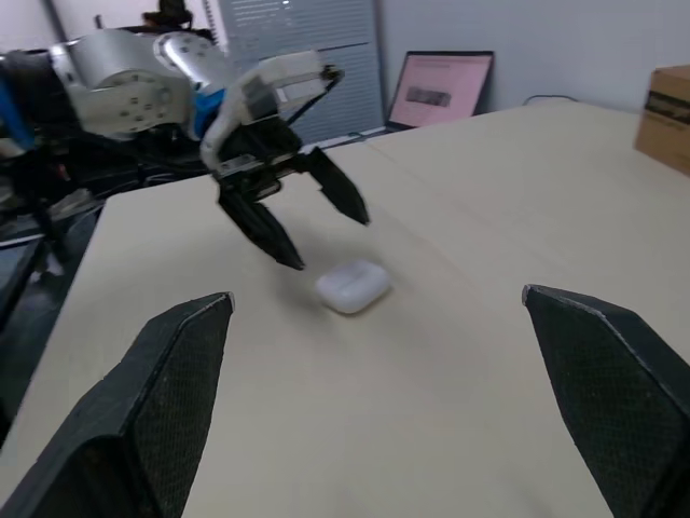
1. what depth is the spot at pixel (x=664, y=364) at
A rough figure will do.
About 63 mm.
2. what depth is the spot at pixel (x=658, y=477) at
A rough figure will do.
About 60 mm.
3. what depth is the spot at pixel (x=270, y=96) at
A rough figure will do.
About 250 mm.
4. what depth is the spot at pixel (x=438, y=235) at
A rough figure will do.
About 408 mm.
5. what depth is the spot at pixel (x=414, y=183) at
A rough figure will do.
About 524 mm.
